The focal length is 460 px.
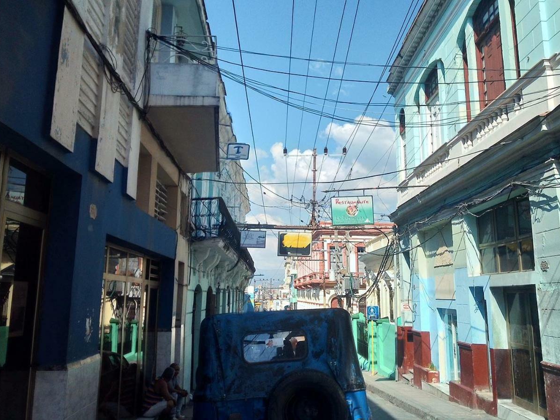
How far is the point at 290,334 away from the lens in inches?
206

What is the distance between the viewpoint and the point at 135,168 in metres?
6.93

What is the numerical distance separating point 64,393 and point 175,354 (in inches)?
211

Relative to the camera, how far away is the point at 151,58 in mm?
7686

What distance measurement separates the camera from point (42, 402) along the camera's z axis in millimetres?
4466

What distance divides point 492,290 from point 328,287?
3038cm

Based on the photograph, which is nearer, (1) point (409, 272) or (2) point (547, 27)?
(2) point (547, 27)

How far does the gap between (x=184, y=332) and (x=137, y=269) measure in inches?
111

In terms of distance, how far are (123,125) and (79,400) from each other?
144 inches

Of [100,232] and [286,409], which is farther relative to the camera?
[100,232]

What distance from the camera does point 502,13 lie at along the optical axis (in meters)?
9.36

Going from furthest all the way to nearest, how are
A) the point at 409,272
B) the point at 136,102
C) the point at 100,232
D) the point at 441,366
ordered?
the point at 409,272
the point at 441,366
the point at 136,102
the point at 100,232

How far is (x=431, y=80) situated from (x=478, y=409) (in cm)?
896

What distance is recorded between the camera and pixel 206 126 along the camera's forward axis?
823 centimetres

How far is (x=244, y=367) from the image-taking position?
16.4 ft

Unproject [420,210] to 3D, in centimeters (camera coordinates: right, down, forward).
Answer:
(424, 1, 1378)

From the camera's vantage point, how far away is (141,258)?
843 cm

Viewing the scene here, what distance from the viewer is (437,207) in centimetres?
1250

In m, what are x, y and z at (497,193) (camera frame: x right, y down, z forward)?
(4.28, -0.33, 8.98)

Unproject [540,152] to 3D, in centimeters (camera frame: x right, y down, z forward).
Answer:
(457, -101, 804)

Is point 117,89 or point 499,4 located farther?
point 499,4

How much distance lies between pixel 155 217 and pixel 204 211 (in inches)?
138

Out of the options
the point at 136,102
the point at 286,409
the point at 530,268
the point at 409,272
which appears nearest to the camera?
the point at 286,409
